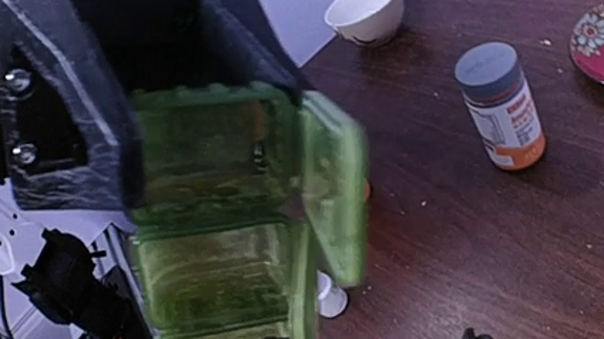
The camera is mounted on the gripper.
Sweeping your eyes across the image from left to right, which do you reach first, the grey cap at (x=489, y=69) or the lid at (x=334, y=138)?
The lid.
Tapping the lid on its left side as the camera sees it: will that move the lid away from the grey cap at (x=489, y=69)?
No.
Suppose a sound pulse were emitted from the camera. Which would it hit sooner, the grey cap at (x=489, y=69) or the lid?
The lid.
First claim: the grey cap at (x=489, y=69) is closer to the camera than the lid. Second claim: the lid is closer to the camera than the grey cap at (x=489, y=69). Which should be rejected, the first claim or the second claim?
The first claim.
